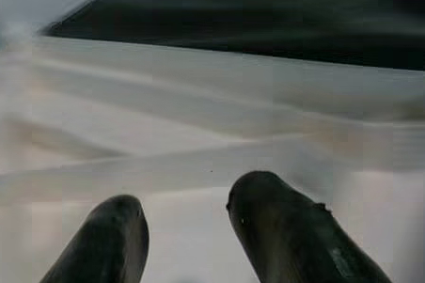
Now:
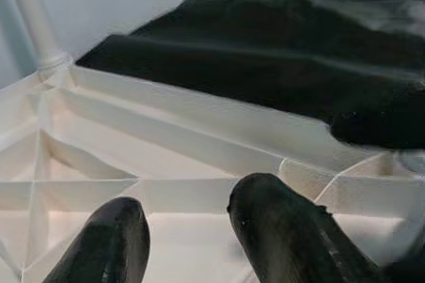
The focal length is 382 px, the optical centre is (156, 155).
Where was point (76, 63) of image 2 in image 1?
[48, 34]
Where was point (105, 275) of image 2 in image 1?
on the gripper
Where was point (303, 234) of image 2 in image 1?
on the gripper
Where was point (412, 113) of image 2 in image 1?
out of view
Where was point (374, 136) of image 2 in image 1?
moved
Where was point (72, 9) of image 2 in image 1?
out of view
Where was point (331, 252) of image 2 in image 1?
on the gripper
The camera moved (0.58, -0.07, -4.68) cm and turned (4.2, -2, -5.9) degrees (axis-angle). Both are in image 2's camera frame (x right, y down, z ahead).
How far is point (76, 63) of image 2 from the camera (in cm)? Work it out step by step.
Same point in image 1: (48, 34)
Lens distortion: small
Corrected for the turn = (48, 34) rotated by (-4.2, 2, 5.9) degrees = (76, 56)
Shift in y = 56 - 63 = -7 px, too small to triangulate
Depth ≈ 60.2 cm
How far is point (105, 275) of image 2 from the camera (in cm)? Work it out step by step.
Same point in image 1: it moves with the camera, so can't triangulate
Depth ≈ 6.5 cm
